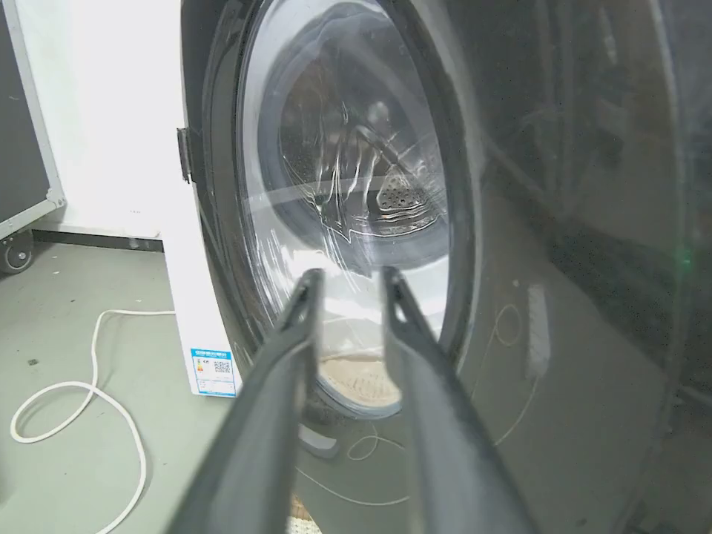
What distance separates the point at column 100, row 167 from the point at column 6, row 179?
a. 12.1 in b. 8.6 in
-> b. 8.6 in
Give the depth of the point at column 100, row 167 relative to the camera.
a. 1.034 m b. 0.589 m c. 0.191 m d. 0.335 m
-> a. 1.034 m
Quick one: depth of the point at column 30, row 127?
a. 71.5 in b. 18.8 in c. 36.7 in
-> c. 36.7 in
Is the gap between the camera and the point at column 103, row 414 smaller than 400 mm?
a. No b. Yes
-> a. No
